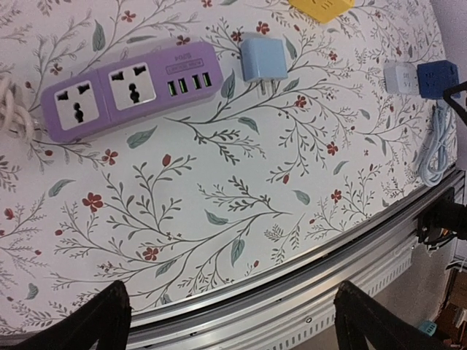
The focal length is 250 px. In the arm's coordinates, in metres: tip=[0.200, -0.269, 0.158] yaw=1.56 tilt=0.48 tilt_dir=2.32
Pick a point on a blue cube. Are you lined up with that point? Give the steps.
Blue cube: at (438, 76)
Going straight down, the gripper lands at: (175, 208)
Gap right in the image ≈ 0.380 m
Gap up in the image ≈ 0.183 m
Image right, in the arm's axes = (cos(yaw), sin(yaw)) = (cos(1.56), sin(1.56)) = (0.011, 1.000)
Image up, in the arm's axes = (-sin(yaw), cos(yaw)) = (-1.000, 0.011)
Move = gap right * image right + gap up * image up = 0.380 * (0.011, 1.000) + 0.183 * (-1.000, 0.011) = (-0.179, 0.382) m
Target = tip + move = (0.200, -0.269) + (-0.179, 0.382) = (0.021, 0.113) m
Distance to move = sqrt((-0.179)^2 + 0.382^2) = 0.422 m
Lined up (within 0.02 m)? 0.422 >= 0.02, so no
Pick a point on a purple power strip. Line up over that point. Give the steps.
Purple power strip: at (98, 100)
Going straight down, the gripper lands at: (175, 208)
Gap right in the image ≈ -0.068 m
Gap up in the image ≈ 0.100 m
Image right, in the arm's axes = (cos(yaw), sin(yaw)) = (cos(1.56), sin(1.56)) = (0.011, 1.000)
Image up, in the arm's axes = (-sin(yaw), cos(yaw)) = (-1.000, 0.011)
Move = gap right * image right + gap up * image up = -0.068 * (0.011, 1.000) + 0.100 * (-1.000, 0.011) = (-0.101, -0.067) m
Target = tip + move = (0.200, -0.269) + (-0.101, -0.067) = (0.099, -0.336) m
Distance to move = sqrt((-0.101)^2 + (-0.067)^2) = 0.121 m
Lined up already (within 0.02 m)? 0.121 >= 0.02, so no
